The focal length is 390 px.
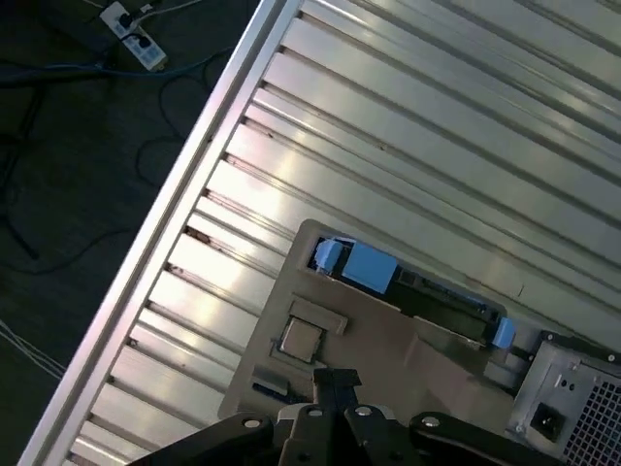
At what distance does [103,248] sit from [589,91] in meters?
1.24

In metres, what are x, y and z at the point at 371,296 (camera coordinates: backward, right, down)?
(-0.216, 0.035, 0.032)

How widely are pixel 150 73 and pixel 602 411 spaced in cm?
133.1

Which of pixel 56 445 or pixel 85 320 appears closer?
pixel 56 445

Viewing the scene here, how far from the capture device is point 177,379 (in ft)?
1.20

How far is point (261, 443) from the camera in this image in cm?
10.8

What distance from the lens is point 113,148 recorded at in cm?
119.3

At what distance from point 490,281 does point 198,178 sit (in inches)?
11.88

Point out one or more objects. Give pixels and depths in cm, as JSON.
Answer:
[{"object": "holder", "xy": [388, 350], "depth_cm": 36.4}, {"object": "disk", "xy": [408, 285], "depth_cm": 21.7}]

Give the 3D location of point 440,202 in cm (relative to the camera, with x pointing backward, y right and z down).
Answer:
(-37.7, 12.8, -3.6)

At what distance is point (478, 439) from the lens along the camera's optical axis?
4.11 inches

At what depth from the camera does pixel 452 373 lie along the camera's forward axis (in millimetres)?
265

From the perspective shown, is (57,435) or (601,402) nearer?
(601,402)

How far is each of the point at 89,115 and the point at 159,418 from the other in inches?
44.80

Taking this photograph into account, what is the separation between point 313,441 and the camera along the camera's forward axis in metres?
0.10

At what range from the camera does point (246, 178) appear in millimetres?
373

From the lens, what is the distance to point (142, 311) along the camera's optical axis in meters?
0.37
